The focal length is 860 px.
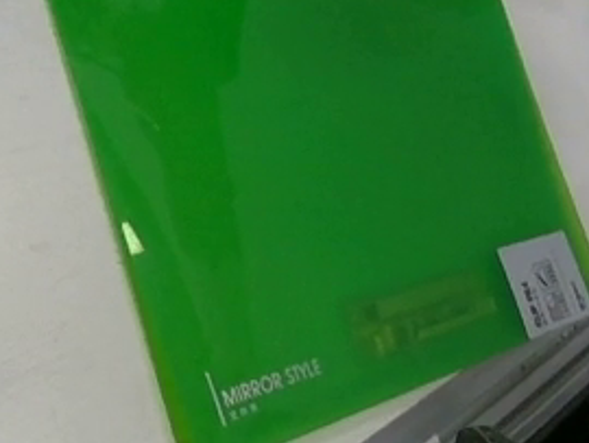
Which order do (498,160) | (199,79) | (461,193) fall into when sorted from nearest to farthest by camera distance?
(199,79)
(461,193)
(498,160)

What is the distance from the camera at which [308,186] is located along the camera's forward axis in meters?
0.404

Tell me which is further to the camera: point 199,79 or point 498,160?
point 498,160

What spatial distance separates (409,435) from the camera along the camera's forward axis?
0.410 meters

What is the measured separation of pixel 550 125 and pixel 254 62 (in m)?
0.237

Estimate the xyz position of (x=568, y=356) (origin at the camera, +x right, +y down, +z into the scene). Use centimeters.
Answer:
(16.4, 8.1, 51.5)

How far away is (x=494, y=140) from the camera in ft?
1.678

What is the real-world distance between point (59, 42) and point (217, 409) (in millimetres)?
156

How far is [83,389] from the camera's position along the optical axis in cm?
30.4

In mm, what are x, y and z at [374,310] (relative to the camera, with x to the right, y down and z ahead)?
(37, 43, 405)

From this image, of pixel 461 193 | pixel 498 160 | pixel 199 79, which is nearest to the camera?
pixel 199 79

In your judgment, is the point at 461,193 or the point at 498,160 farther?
the point at 498,160

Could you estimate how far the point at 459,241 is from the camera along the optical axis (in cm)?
46.1

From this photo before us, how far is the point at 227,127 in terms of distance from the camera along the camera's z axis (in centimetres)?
38.3

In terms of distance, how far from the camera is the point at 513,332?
0.463 m

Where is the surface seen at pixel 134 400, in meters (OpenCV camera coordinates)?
(-0.061, 0.067, 0.316)

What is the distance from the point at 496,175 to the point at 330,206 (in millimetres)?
137

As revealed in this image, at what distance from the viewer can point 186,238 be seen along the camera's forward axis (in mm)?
351

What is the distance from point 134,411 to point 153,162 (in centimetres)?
10.2

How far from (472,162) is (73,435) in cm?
28.5

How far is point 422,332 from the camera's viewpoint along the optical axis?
42.1 centimetres

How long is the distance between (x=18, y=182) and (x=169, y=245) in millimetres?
64
